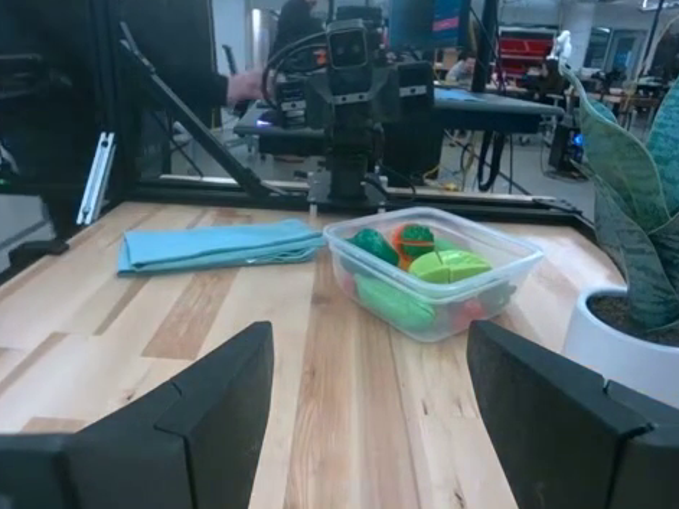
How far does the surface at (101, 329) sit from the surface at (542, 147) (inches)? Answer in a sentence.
In the real scene, the surface at (542, 147) and the surface at (101, 329) are separated by 226in, point to point.
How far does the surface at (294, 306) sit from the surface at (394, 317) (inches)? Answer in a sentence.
In the real scene, the surface at (394, 317) and the surface at (294, 306) are separated by 4in, point to point.
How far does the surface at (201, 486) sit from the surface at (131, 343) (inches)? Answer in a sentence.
In the real scene, the surface at (131, 343) and the surface at (201, 486) are separated by 15in, point to point.
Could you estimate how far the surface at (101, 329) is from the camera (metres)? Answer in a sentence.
From where the picture was taken, the surface at (101, 329) is about 0.41m away.
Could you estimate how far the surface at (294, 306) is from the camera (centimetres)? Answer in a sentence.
Along the camera's viewing axis, the surface at (294, 306) is 47cm out.
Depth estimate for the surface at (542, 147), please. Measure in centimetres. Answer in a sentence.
In camera coordinates, the surface at (542, 147) has a depth of 539cm.
